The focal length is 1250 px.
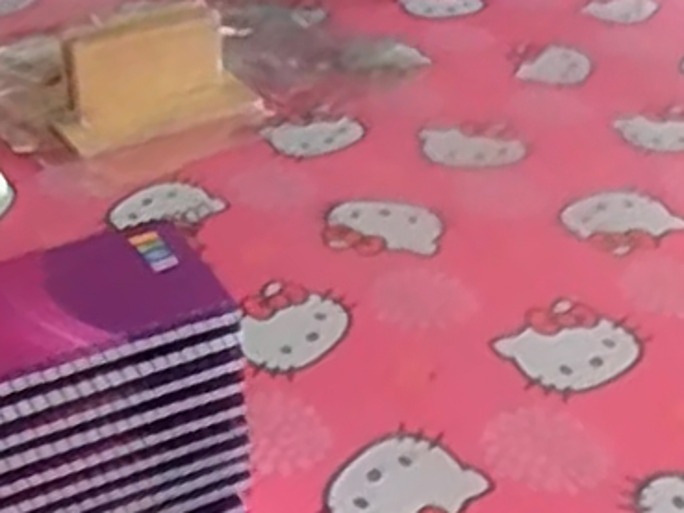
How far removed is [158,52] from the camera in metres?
0.959

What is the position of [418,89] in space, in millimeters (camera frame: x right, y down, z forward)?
(64, -141, 1054)

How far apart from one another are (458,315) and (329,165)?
222 millimetres

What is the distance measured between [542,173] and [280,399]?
32.4cm

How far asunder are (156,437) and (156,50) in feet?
1.646

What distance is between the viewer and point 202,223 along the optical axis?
2.750 ft

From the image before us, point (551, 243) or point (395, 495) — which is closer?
point (395, 495)

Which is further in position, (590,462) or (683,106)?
(683,106)

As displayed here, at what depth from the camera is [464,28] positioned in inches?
45.87

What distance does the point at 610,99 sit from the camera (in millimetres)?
1026

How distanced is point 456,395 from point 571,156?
12.29 inches

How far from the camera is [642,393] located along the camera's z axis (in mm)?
700

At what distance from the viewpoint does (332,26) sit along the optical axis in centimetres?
116.8

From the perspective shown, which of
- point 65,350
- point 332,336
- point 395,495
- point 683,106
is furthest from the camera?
point 683,106

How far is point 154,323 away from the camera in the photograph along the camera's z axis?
1.635 ft

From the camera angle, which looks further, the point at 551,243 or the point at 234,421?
the point at 551,243

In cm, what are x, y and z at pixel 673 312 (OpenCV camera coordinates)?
(19.8, 3.3, 76.5)

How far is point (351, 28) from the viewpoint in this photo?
1.168 metres

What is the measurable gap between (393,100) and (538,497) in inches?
18.37

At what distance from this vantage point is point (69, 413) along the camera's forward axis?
495 mm

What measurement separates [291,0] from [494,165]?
0.346m

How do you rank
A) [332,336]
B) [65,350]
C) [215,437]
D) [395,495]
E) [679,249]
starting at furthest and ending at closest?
1. [679,249]
2. [332,336]
3. [395,495]
4. [215,437]
5. [65,350]

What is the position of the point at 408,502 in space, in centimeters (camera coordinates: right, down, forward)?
(3.2, 12.2, 63.0)
